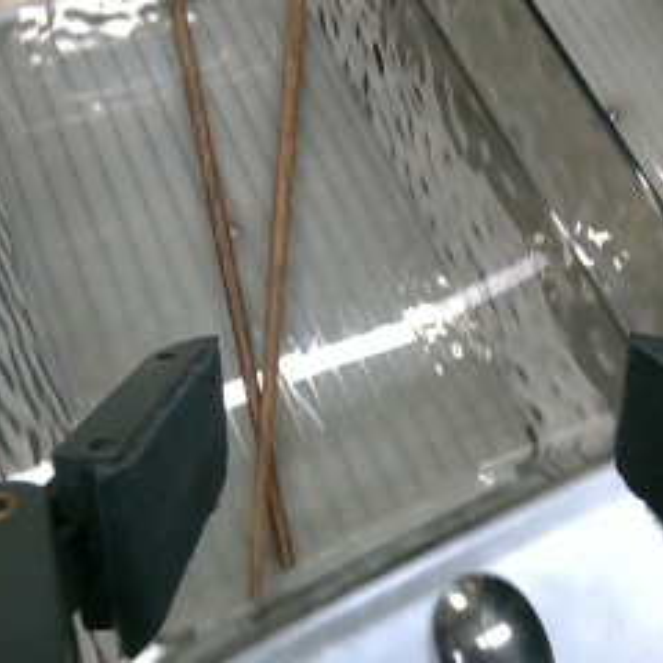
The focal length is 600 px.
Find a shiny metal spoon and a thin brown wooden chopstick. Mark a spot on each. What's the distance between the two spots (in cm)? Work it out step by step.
Shiny metal spoon: at (487, 628), depth ≈ 20.0 cm
Thin brown wooden chopstick: at (194, 89), depth ≈ 24.8 cm
Offset across the image ≈ 23.0 cm
Depth offset = 24.8 - 20.0 = 4.8 cm
Straight-line distance = sqrt(offset across the image^2 + depth offset^2) = sqrt(23.0^2 + 4.8^2) = 23.5 cm
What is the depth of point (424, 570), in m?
0.204
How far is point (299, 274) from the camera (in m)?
0.232
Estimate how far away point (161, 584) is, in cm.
7.5
